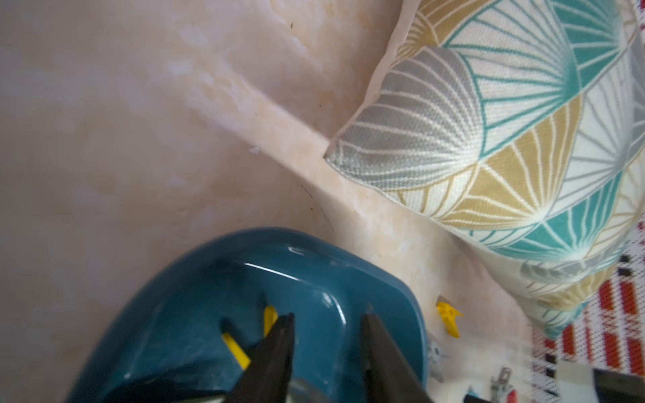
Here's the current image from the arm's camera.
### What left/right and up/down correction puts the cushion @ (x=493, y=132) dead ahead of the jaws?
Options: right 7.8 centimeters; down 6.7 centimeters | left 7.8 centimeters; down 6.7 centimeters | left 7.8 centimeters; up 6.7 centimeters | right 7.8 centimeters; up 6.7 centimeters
right 7.8 centimeters; up 6.7 centimeters

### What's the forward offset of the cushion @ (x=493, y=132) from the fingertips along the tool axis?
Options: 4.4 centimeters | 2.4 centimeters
4.4 centimeters

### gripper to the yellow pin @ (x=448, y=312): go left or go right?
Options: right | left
right

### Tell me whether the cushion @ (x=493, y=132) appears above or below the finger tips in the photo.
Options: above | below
above

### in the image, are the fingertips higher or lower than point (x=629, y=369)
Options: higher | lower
higher

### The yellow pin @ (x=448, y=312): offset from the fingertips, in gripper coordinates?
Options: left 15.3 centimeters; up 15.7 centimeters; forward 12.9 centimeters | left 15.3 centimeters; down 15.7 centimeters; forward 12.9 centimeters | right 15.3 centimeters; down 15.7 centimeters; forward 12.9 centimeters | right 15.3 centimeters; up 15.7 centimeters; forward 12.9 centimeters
right 15.3 centimeters; down 15.7 centimeters; forward 12.9 centimeters

